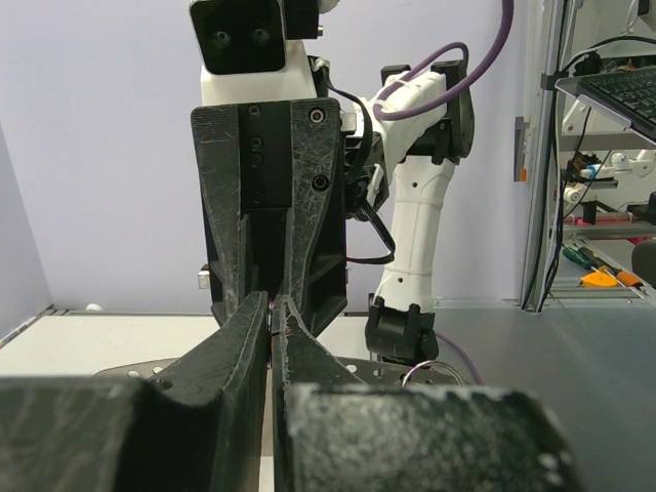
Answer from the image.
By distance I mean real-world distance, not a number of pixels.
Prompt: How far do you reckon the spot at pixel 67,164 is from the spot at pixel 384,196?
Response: 79.2 cm or so.

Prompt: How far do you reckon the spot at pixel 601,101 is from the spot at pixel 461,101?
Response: 25.8 cm or so.

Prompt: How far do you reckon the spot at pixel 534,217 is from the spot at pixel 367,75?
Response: 38.5 cm or so.

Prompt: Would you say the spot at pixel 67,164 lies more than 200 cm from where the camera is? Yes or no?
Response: no

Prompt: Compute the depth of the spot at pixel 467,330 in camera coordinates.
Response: Around 80.4 cm.

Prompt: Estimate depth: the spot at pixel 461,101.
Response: It's 50.6 cm away.

